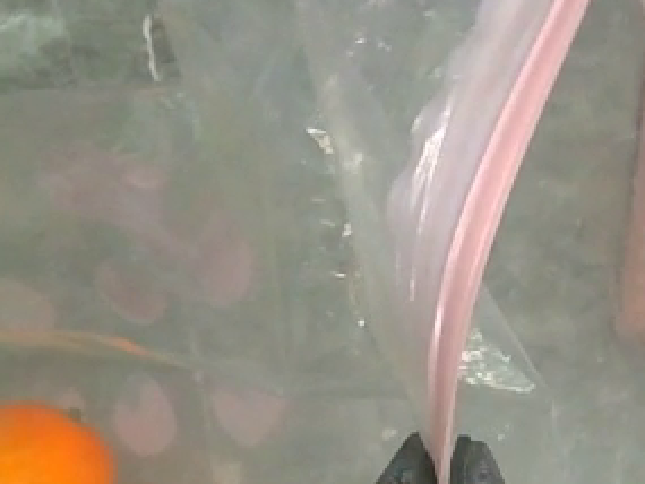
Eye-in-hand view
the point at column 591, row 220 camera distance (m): 0.54
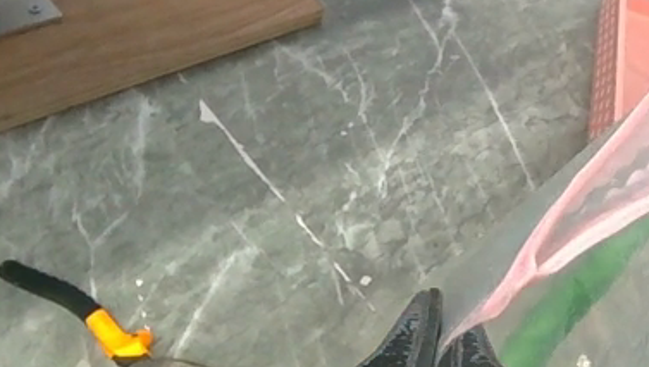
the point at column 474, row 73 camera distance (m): 0.59
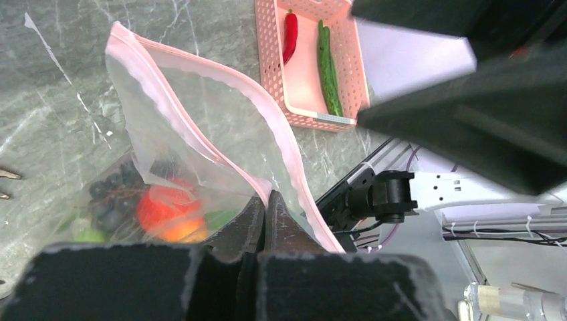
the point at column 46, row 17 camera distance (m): 0.37
